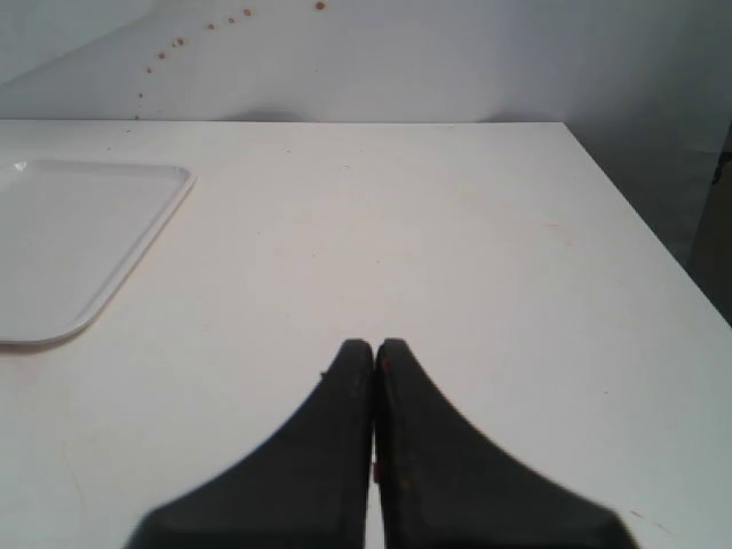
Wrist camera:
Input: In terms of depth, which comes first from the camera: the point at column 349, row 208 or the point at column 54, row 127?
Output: The point at column 349, row 208
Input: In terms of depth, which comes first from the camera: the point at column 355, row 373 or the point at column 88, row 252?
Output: The point at column 355, row 373
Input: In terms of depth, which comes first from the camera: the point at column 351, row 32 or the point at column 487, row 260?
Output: The point at column 487, row 260
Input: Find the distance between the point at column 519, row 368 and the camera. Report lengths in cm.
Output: About 36.3 cm
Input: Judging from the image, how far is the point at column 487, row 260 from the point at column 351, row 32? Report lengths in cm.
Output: About 35.1 cm
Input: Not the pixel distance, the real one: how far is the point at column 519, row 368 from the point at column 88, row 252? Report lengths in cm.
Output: About 35.0 cm
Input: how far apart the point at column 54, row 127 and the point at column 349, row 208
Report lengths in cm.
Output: About 41.2 cm
